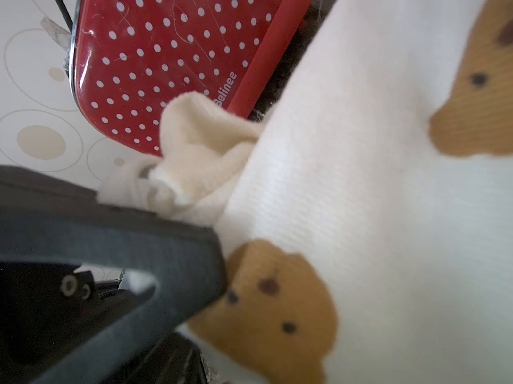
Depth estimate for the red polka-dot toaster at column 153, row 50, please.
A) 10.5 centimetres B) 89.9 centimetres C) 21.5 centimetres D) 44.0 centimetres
C)
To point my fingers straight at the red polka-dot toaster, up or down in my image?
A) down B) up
B)
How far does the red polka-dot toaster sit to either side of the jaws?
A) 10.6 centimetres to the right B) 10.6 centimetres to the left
B)
